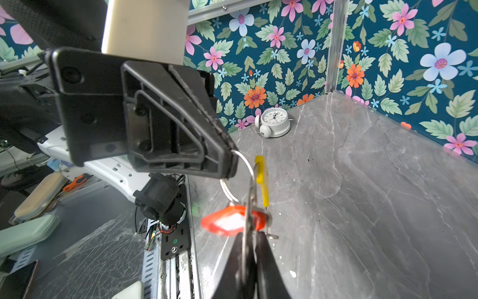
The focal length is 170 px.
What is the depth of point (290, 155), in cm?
55.6
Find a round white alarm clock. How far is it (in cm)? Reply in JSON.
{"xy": [272, 122], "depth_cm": 62.0}
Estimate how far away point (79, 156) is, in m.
0.10
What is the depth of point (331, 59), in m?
0.74
